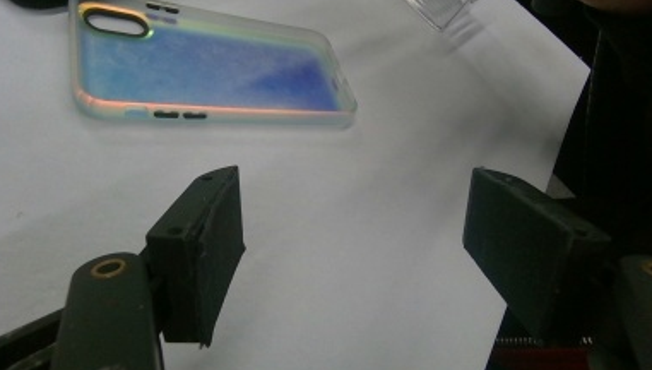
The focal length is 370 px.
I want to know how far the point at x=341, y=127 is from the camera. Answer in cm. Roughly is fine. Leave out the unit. 23
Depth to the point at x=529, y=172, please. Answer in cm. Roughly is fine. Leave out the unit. 30
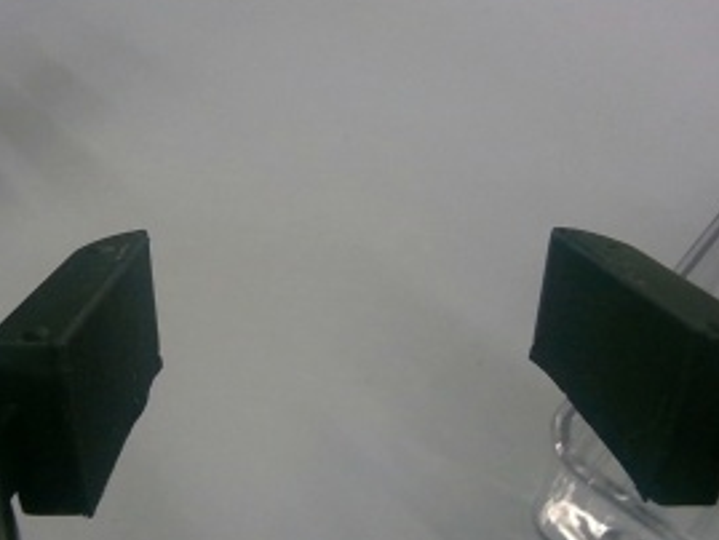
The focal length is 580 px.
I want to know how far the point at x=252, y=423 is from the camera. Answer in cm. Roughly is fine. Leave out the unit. 21
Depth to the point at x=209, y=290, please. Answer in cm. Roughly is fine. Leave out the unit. 25
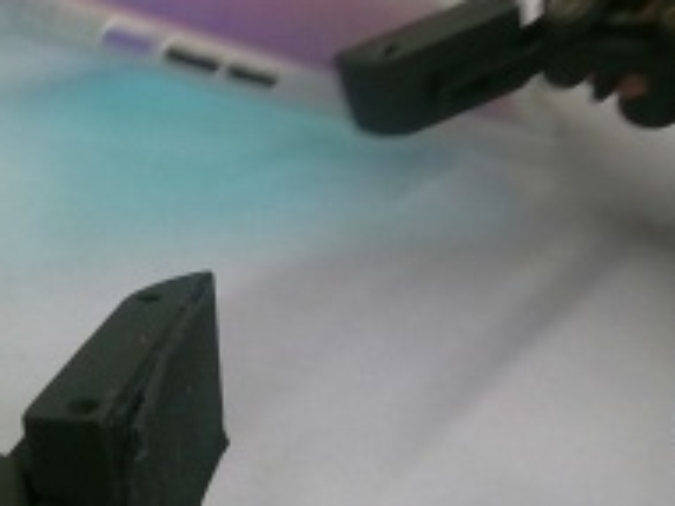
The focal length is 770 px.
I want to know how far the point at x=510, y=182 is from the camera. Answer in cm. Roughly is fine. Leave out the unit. 26
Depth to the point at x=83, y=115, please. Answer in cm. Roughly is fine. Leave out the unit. 20
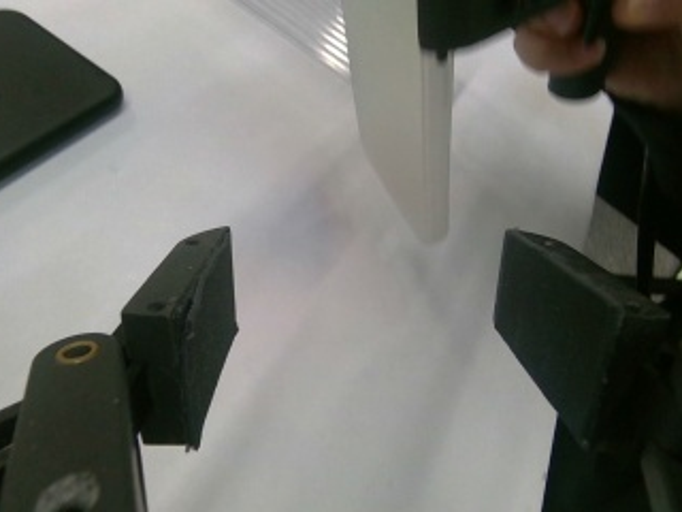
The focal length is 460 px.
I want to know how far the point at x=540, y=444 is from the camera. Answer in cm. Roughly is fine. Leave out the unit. 23
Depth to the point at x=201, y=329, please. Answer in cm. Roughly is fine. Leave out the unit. 8
